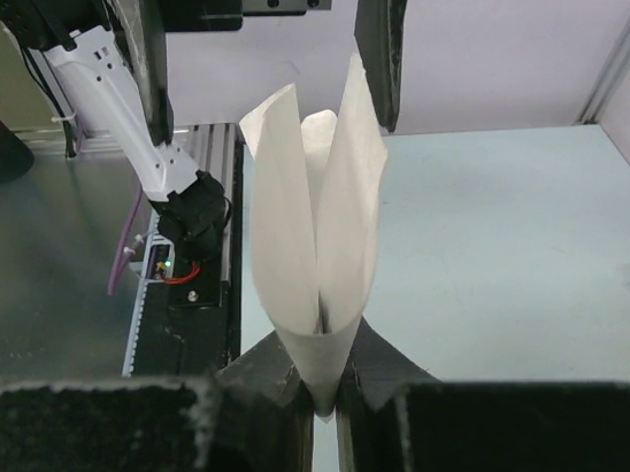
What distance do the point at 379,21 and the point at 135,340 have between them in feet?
1.801

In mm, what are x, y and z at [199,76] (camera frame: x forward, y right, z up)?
(824, -208, 288)

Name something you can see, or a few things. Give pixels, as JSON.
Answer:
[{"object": "white paper coffee filter", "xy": [317, 241]}]

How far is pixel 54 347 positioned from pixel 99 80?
14.07 inches

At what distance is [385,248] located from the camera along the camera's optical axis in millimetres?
698

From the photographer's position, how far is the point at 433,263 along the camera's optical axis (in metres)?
0.678

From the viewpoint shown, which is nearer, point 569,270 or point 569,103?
point 569,270

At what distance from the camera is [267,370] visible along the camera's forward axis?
83 millimetres

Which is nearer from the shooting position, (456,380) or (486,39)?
(456,380)

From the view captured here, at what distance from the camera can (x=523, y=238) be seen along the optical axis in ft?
2.320

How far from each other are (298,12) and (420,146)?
2.141 feet

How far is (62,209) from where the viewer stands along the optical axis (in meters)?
0.760

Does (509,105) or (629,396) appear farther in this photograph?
(509,105)

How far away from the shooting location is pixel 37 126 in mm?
895

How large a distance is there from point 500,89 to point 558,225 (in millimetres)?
315

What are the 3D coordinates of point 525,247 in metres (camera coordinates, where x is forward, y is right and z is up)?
(0.695, 0.332, -0.018)

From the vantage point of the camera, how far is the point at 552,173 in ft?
2.627

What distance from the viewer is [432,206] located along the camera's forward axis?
2.473ft
